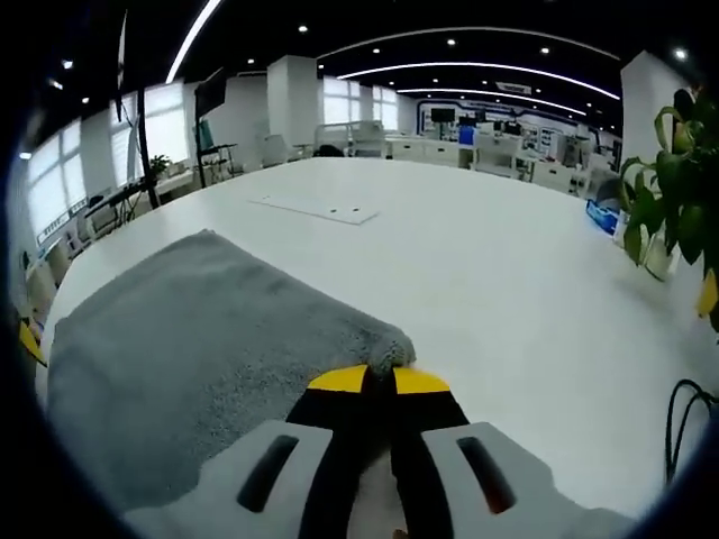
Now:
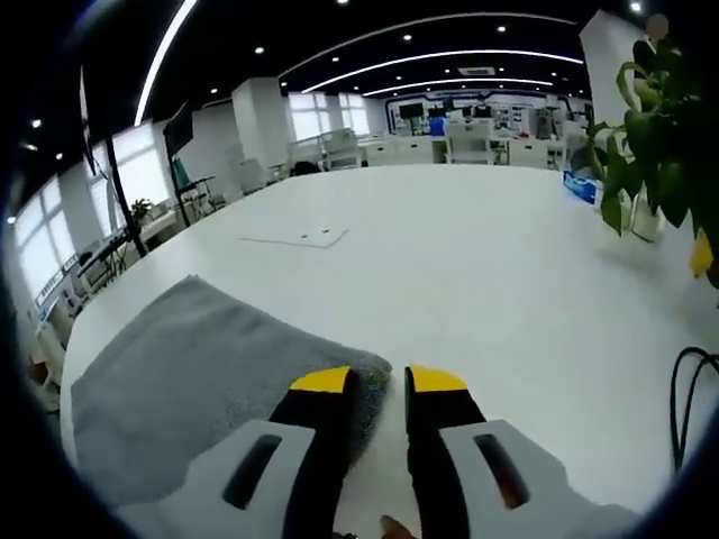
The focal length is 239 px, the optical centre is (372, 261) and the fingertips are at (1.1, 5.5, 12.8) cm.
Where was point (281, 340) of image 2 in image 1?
[305, 305]
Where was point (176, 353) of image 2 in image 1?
[182, 304]
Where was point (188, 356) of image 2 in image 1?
[195, 309]
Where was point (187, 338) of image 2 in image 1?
[196, 291]
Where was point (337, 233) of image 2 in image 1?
[367, 213]
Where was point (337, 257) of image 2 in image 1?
[367, 235]
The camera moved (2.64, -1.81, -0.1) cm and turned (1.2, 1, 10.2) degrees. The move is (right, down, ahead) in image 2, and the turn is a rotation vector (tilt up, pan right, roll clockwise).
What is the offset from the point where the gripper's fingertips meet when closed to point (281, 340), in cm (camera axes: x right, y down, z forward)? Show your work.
Match in image 1: (305, 305)
Lens distortion: too large to triangulate
Depth by eye ≈ 17.5 cm
Right of the camera ≈ -7.3 cm
Down from the camera ≈ 6.4 cm
Offset = (right, down, depth) − fingertips = (-7.3, 6.4, 17.5) − (1.1, 5.5, 12.8) = (-8.4, 0.9, 4.7) cm
Is that point where the fingertips would close? no
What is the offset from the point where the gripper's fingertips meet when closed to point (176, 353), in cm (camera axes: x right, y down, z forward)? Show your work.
Match in image 1: (182, 304)
Lens distortion: too large to triangulate
Depth by eye ≈ 16.8 cm
Right of the camera ≈ -19.9 cm
Down from the camera ≈ 9.4 cm
Offset = (right, down, depth) − fingertips = (-19.9, 9.4, 16.8) − (1.1, 5.5, 12.8) = (-21.0, 3.9, 4.0) cm
Is that point where the fingertips would close? no
